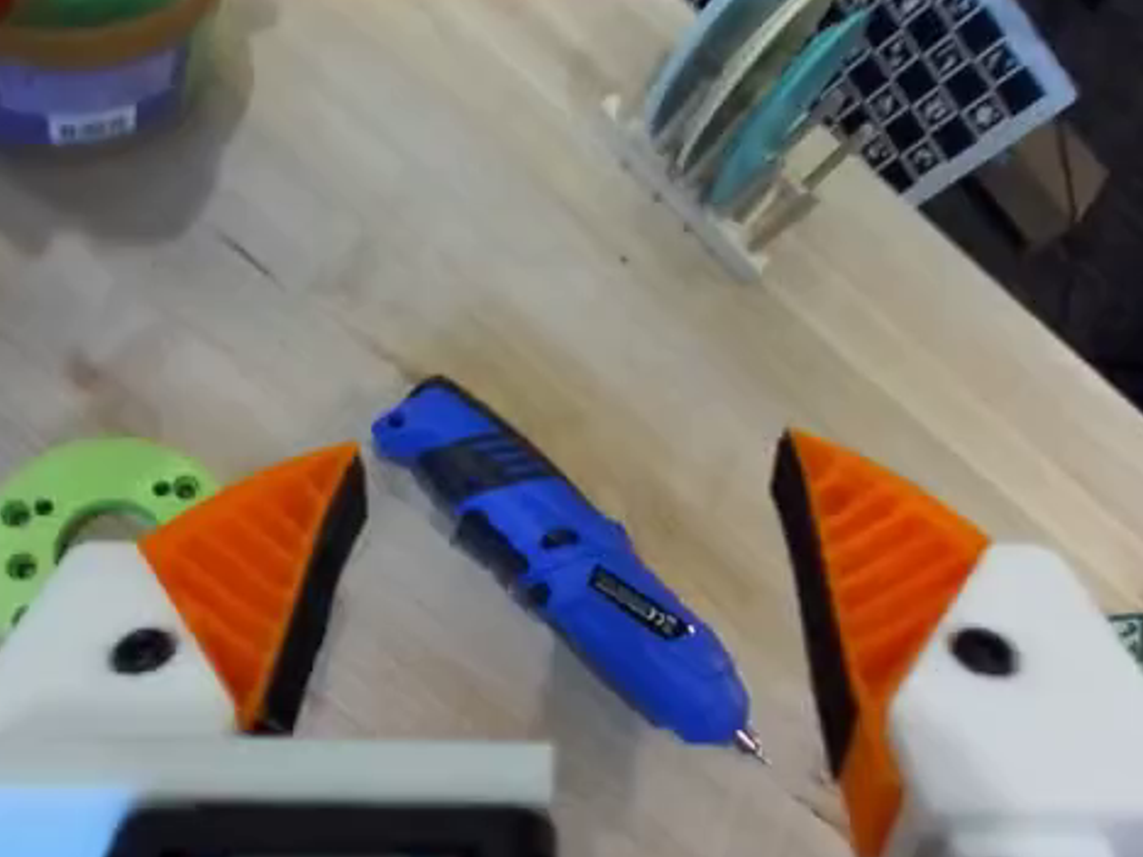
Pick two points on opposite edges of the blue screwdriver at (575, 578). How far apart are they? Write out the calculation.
Physical span ≈ 5.4 cm
Endpoints: (538, 618), (623, 527)
Span in the image = √((623 − 538)² + (618 − 527)²) = 125 px
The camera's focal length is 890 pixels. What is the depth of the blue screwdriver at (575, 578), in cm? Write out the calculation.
Depth = focal length × physical span / span in the image = 890 × 5.4 / 125 = 38.4 cm
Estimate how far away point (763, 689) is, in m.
0.43
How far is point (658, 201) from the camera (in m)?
0.50
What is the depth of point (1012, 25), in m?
1.24
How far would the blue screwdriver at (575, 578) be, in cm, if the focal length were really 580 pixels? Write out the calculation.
Depth = focal length × physical span / span in the image = 580 × 5.4 / 125 = 25.1 cm
